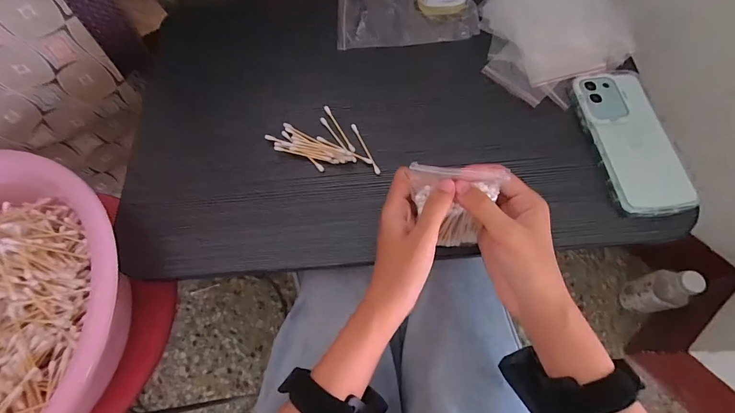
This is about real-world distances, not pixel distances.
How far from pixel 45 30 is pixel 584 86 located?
2.148 ft

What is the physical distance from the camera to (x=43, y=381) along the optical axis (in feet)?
1.067

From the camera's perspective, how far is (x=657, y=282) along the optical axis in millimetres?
674

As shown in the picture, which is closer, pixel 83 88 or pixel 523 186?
pixel 523 186

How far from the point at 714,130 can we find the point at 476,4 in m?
0.465

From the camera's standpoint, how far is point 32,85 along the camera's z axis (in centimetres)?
49.4

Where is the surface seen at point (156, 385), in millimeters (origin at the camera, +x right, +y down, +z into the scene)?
(-458, 390, 796)

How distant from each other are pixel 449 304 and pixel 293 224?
179mm

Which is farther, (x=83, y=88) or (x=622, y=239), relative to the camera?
(x=83, y=88)

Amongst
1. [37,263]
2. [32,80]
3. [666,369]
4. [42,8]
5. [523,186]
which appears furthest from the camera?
[666,369]

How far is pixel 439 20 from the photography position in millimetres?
465

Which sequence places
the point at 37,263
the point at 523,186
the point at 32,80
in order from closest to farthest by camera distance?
the point at 523,186
the point at 37,263
the point at 32,80

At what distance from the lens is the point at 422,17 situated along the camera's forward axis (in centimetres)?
47.3

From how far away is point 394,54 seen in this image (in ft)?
1.516

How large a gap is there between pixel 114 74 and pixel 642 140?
27.28 inches

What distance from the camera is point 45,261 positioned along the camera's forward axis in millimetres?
347

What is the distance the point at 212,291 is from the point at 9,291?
21.90 inches

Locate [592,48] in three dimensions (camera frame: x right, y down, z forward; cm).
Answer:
(25.3, -17.7, 41.1)

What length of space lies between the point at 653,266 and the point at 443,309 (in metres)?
0.682

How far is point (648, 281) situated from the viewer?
2.287ft

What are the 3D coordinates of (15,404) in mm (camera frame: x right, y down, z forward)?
(-294, 166, 306)

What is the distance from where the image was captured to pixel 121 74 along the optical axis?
55.4 centimetres

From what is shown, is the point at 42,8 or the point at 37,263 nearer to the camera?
the point at 37,263
